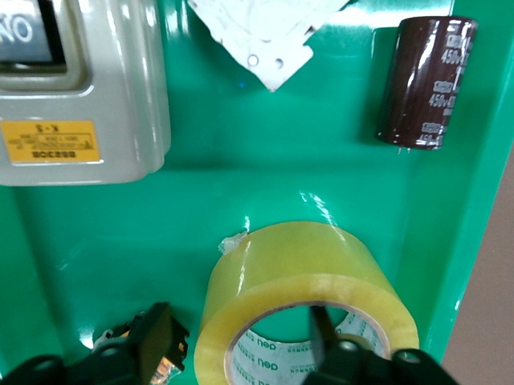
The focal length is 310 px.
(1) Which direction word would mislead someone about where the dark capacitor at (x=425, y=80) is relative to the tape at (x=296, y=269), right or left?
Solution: Left
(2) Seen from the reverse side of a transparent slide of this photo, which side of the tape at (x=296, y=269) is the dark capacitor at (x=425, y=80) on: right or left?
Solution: Left
